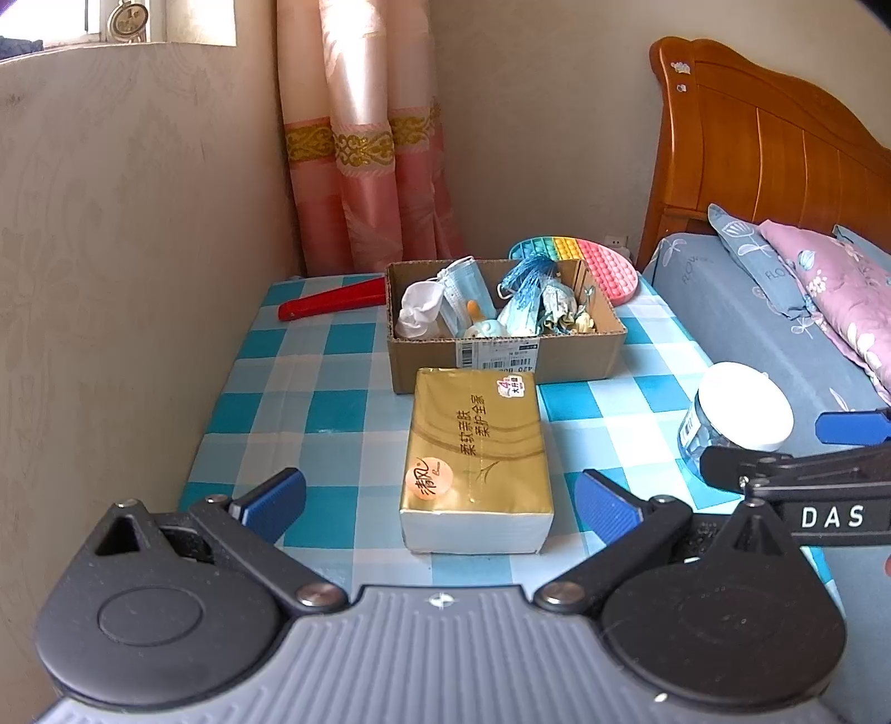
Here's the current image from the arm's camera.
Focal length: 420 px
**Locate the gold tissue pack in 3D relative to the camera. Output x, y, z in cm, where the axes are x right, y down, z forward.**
[2.4, 5.7, 26.5]

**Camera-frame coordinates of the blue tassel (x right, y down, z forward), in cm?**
[9.5, -10.5, 44.1]

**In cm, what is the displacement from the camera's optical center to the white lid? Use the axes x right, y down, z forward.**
[25.0, 3.4, 27.4]

